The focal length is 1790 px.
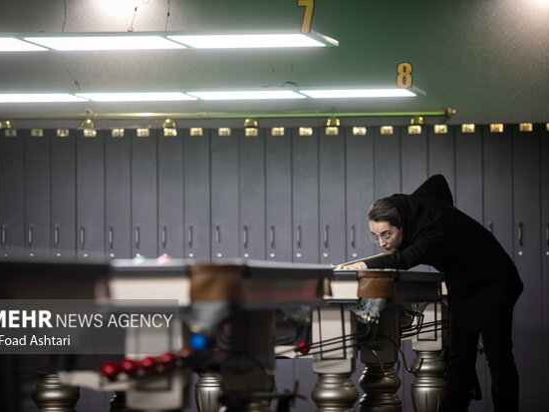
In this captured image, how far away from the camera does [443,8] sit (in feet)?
59.6

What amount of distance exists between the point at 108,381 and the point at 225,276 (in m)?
0.47

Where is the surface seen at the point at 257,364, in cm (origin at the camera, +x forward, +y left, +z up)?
(577, 5, -51)

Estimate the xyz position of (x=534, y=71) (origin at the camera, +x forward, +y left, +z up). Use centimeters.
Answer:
(1792, -260, 134)

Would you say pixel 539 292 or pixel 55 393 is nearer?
pixel 55 393

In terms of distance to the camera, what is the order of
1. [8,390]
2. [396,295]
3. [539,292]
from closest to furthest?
[8,390] < [396,295] < [539,292]

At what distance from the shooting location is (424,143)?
17096 mm

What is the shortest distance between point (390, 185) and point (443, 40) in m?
1.91

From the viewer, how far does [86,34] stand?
10477mm

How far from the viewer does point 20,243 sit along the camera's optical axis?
686 inches

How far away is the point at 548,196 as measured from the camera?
16.8m

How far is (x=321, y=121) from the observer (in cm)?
1769

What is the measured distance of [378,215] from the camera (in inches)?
374

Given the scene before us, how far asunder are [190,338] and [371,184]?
12.1 m

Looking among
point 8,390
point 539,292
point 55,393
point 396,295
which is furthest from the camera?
point 539,292

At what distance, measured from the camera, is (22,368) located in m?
5.26

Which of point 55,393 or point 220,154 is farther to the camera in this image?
point 220,154

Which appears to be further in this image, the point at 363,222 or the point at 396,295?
the point at 363,222

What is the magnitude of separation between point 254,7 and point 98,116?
2.14 m

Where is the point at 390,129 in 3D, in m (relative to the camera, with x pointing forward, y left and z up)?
(17.09, -1.10, 0.73)

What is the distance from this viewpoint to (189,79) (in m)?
18.6

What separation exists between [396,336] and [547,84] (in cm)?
919

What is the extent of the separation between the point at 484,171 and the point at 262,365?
11319 mm
